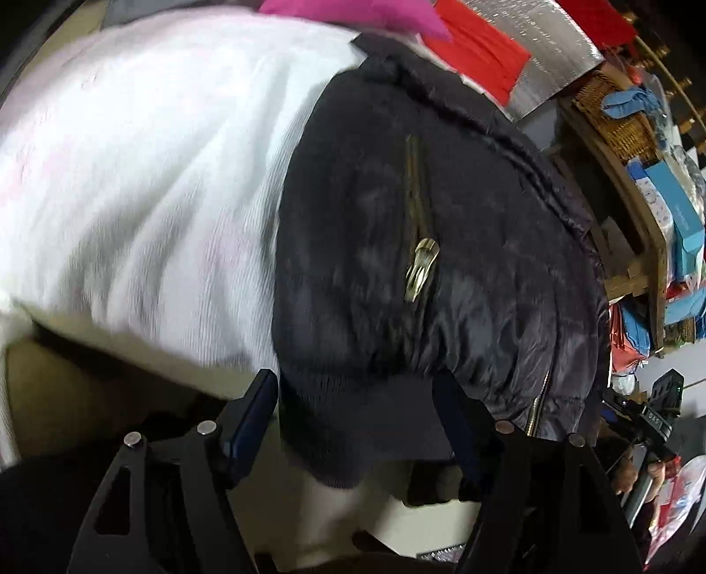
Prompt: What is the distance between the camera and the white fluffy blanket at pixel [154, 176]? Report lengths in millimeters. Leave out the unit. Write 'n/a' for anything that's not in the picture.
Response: 123

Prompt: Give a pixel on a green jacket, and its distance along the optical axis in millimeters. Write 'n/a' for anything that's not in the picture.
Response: n/a

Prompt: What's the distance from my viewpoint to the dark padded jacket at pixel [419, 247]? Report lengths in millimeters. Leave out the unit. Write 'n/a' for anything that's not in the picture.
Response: 159

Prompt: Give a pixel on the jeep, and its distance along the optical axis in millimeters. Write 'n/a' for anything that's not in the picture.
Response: n/a

